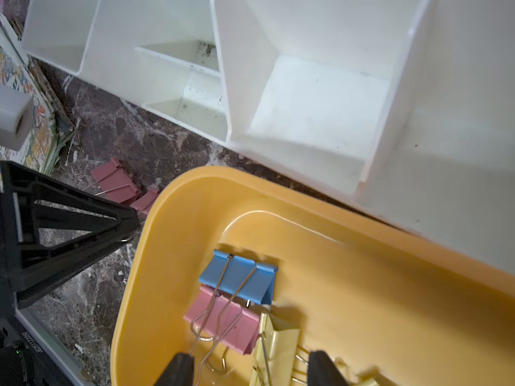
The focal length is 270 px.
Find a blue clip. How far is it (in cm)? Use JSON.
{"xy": [255, 292], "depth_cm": 17.2}
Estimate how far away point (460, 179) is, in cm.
13.9
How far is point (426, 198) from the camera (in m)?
0.15
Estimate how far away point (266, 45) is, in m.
0.15
